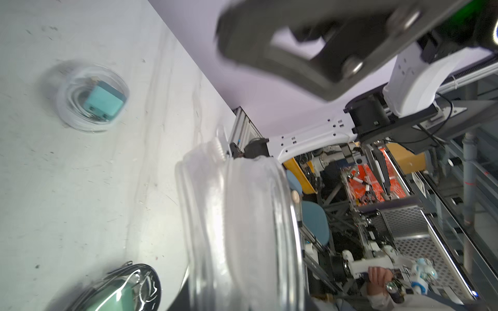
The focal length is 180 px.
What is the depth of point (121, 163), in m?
0.296
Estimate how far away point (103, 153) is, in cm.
28.1
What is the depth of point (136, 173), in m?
0.310
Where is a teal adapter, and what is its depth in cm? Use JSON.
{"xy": [92, 99], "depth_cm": 26.4}
